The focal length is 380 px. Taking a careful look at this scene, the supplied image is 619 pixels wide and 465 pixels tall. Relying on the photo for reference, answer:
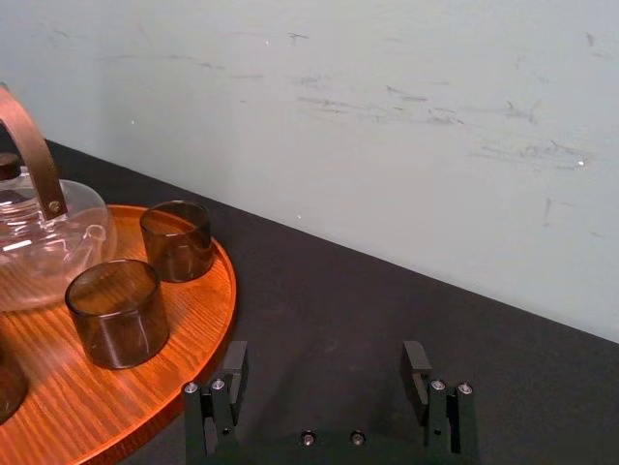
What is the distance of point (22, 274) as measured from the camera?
0.311m

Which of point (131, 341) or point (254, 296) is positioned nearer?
point (131, 341)

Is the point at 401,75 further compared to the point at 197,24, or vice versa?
the point at 197,24

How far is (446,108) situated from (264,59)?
0.687 feet

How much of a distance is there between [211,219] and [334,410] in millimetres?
317

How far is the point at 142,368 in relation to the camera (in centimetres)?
30.2

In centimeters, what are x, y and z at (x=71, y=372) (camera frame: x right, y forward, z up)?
(-18.8, 29.5, -10.5)

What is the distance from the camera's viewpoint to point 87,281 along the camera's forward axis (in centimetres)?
29.5

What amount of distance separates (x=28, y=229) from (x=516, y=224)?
1.468ft

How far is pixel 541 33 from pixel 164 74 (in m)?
0.438

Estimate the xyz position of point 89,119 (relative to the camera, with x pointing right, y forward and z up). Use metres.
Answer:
(-0.370, 0.628, 0.198)

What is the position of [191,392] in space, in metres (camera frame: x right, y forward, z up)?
(-0.047, 0.149, -0.061)

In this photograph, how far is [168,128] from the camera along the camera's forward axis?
1.806 ft

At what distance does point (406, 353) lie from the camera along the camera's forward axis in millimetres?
171

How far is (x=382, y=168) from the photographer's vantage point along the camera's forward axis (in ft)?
1.391

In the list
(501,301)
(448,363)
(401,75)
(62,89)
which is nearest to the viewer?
(448,363)

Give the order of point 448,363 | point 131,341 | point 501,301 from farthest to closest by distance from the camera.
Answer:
point 501,301, point 448,363, point 131,341

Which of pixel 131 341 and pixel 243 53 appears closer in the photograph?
pixel 131 341

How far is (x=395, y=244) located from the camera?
0.461 meters

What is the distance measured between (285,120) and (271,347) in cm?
26.4

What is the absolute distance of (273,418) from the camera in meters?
0.277

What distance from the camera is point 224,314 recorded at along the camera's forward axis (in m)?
0.358
